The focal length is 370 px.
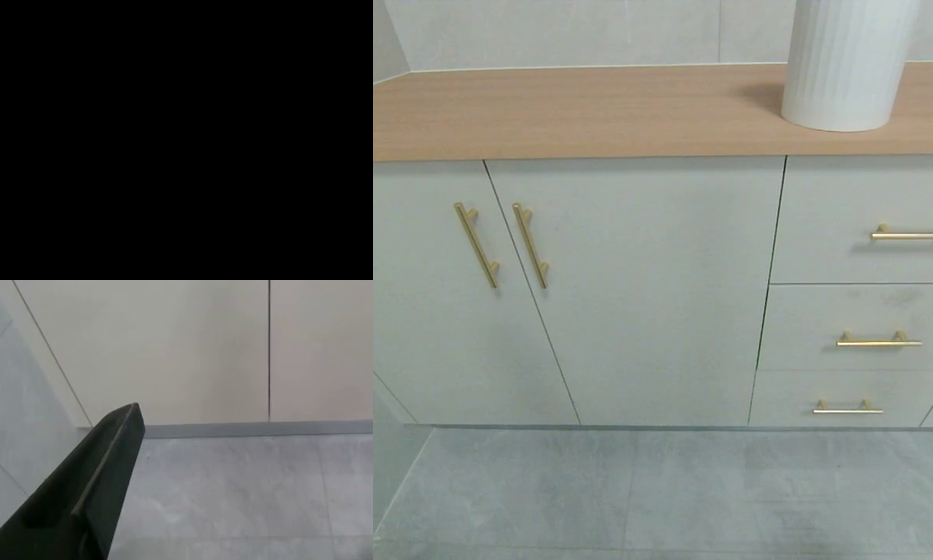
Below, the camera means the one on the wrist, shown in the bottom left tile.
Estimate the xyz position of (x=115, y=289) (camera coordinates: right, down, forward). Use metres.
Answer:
(-0.116, -0.221, 0.664)

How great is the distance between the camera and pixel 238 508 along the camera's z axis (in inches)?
34.72

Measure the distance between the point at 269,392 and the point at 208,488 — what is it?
0.297 meters

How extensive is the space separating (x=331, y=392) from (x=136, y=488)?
0.534 metres

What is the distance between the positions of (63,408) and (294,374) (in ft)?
1.738

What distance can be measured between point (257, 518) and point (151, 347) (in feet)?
1.486

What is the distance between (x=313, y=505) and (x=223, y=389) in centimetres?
35.1

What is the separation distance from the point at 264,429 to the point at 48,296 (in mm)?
595

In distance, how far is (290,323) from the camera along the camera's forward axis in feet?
2.180

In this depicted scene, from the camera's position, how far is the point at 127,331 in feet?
2.383

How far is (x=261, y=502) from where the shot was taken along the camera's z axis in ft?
2.891

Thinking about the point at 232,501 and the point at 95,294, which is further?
the point at 232,501

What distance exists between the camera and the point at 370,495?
82.7cm

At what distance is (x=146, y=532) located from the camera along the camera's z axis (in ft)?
2.900

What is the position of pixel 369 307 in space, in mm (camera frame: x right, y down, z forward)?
(323, -201, 614)

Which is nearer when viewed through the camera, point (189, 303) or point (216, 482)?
point (189, 303)

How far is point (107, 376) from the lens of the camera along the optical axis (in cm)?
82.4

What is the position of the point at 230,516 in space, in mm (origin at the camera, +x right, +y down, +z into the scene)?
(108, 229, 872)

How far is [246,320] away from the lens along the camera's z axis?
2.205ft

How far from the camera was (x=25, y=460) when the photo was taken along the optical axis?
2.510 feet

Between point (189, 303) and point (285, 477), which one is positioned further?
point (285, 477)
